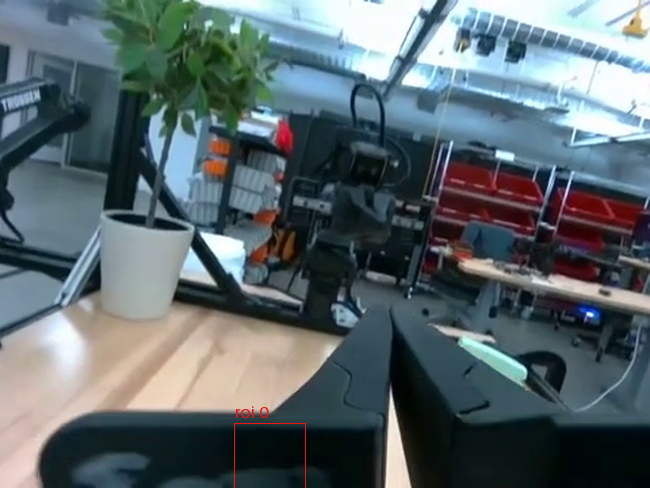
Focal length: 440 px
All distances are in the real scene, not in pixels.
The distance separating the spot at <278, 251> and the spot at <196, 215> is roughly 1.32 meters.
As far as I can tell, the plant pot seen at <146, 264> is 0.62 meters from the camera.
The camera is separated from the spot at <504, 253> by 3.07 meters.
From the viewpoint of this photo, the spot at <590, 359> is 3.47 meters away.
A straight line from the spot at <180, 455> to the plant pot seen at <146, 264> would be 0.62 meters long.
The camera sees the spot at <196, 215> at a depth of 2.64 meters.
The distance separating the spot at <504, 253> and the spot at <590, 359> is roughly 1.31 meters.
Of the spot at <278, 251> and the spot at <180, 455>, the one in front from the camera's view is the spot at <180, 455>.
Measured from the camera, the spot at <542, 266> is 2.79 meters away.
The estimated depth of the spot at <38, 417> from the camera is 0.39 meters.
